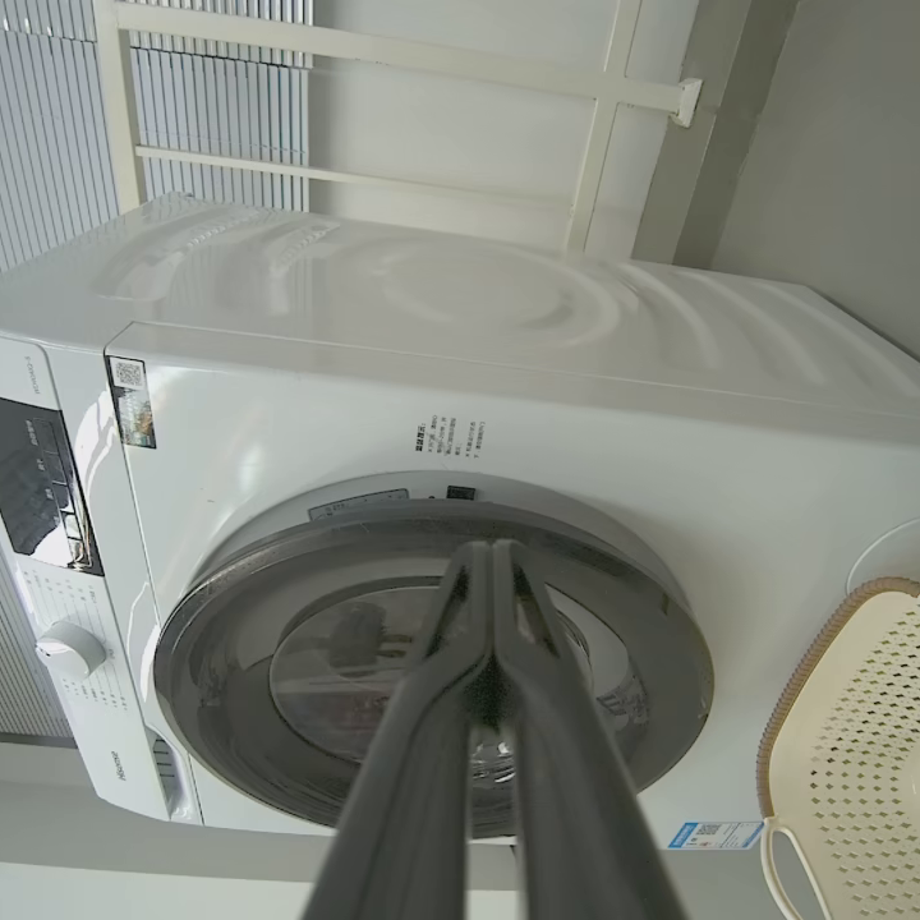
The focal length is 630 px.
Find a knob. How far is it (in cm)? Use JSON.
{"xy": [67, 647], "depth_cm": 55.5}
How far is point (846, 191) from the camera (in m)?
0.792
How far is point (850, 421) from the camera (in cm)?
47.7
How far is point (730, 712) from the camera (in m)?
0.623
